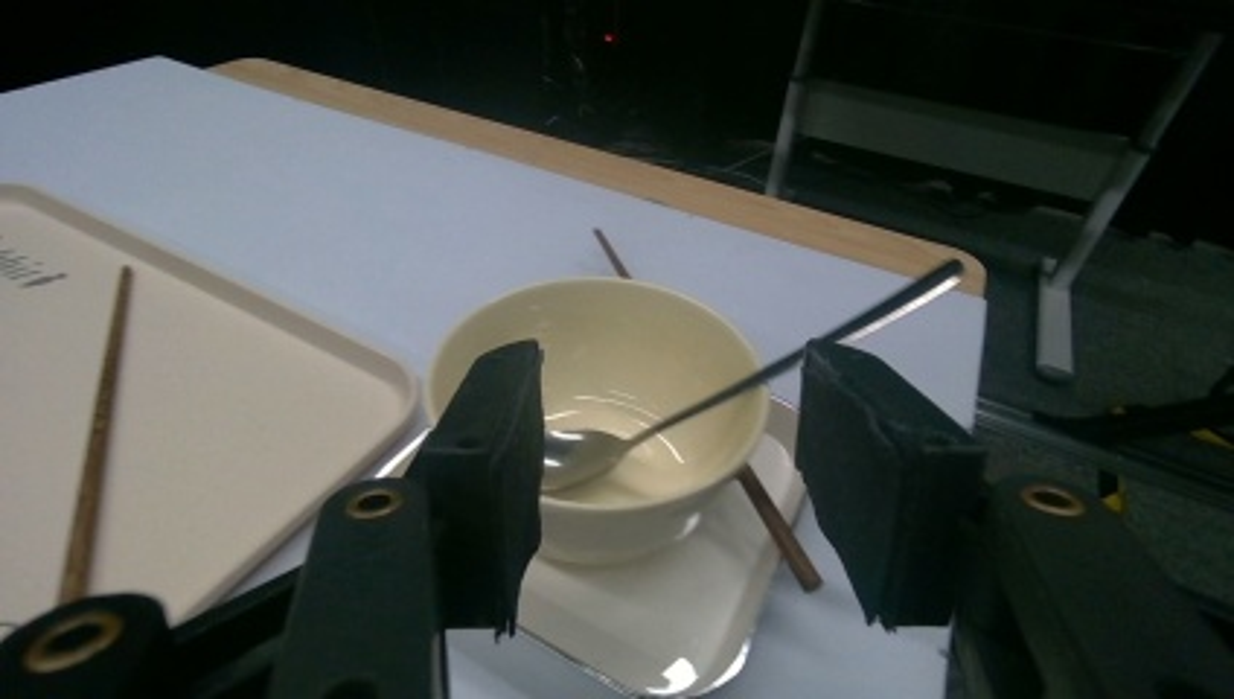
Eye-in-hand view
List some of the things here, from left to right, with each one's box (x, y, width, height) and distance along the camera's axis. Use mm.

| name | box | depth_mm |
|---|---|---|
| large beige tray | [0, 186, 416, 437] | 288 |
| brown chopstick | [58, 265, 76, 338] | 231 |
| cream bowl | [425, 277, 343, 288] | 279 |
| small white tray | [518, 402, 285, 294] | 228 |
| metal spoon | [541, 259, 422, 233] | 254 |
| brown chopstick | [594, 227, 230, 364] | 230 |

